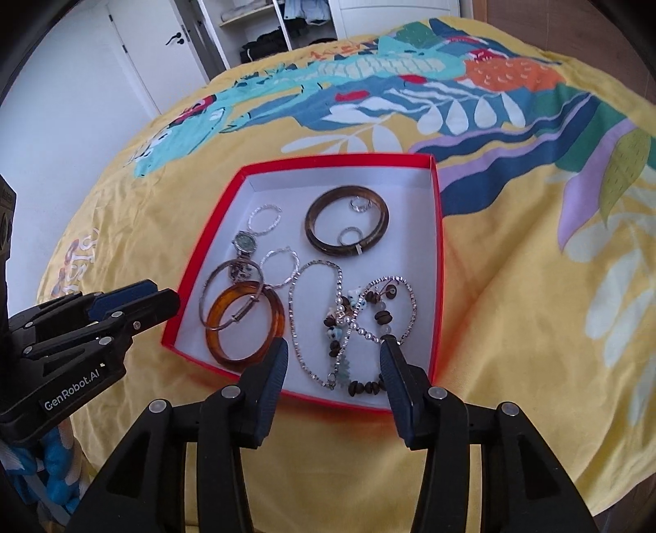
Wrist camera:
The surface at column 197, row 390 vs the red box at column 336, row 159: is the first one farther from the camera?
no

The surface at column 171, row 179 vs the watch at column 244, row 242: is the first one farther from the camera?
yes

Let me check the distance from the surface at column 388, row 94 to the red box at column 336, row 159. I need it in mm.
230

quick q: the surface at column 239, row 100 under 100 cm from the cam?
yes

